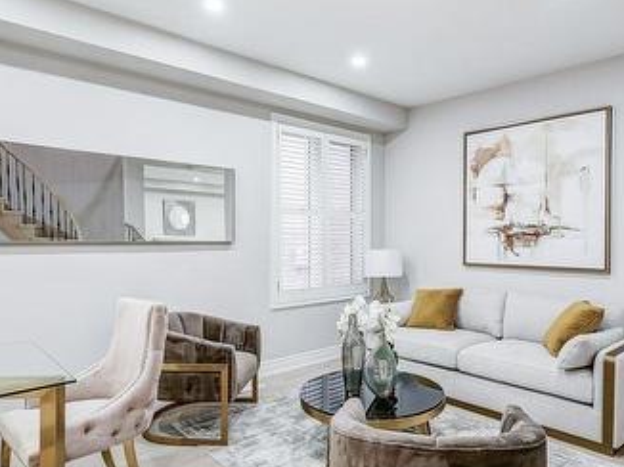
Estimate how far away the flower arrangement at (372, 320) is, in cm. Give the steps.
Edges: (340, 314), (400, 321)
True size ≈ 33.8 cm
Size in pixels = sqrt((400 - 340)^2 + (321 - 314)^2) = 60 px
Focal length ≈ 470 px
Depth = focal length * true size / size in pixels = 470 * 33.8 / 60 = 264.8 cm
